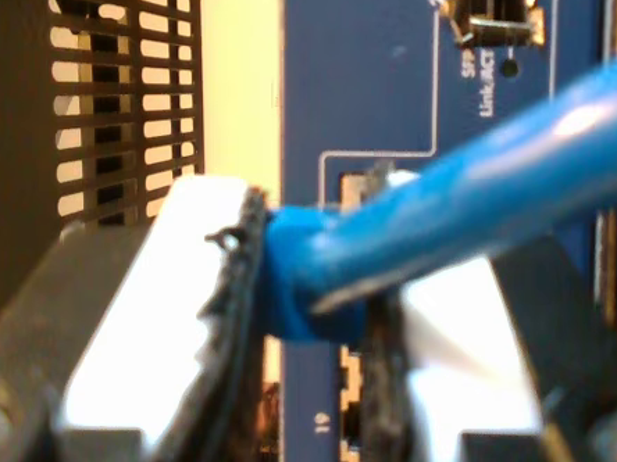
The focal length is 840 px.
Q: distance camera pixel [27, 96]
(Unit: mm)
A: 341 mm
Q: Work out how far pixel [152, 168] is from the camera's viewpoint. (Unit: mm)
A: 474 mm
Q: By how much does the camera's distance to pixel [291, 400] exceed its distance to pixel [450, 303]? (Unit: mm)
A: 51 mm
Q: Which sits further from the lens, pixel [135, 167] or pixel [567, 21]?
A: Pixel [135, 167]
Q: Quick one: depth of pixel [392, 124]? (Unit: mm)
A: 123 mm
